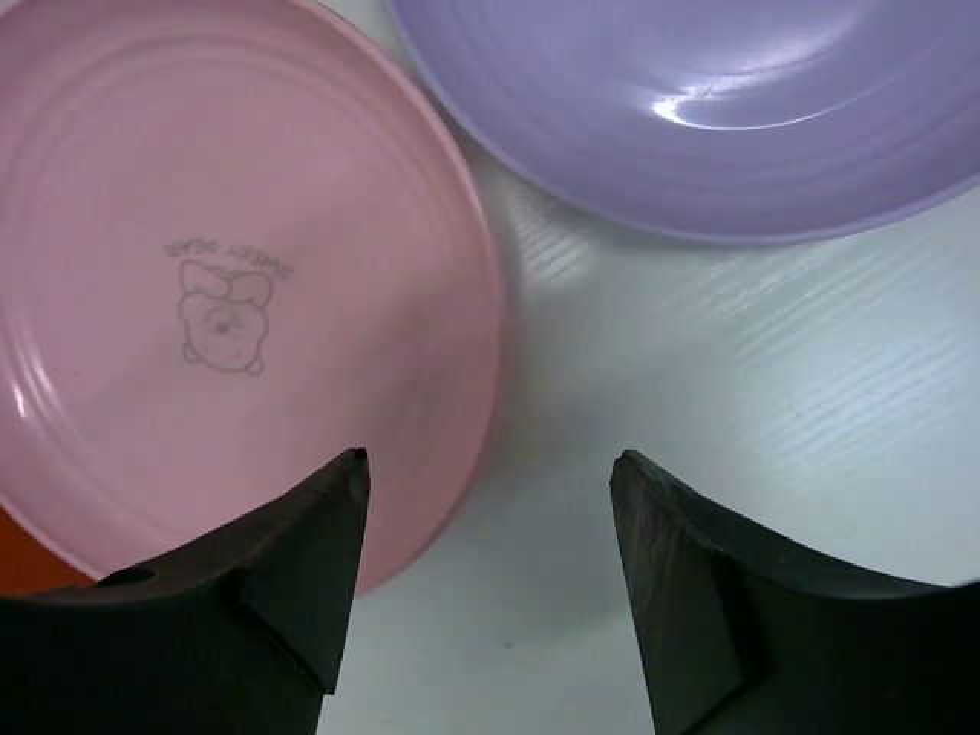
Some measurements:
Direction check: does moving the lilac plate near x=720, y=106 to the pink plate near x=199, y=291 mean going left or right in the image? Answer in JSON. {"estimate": "left"}
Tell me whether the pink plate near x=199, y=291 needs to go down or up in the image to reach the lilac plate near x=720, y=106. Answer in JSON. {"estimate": "up"}
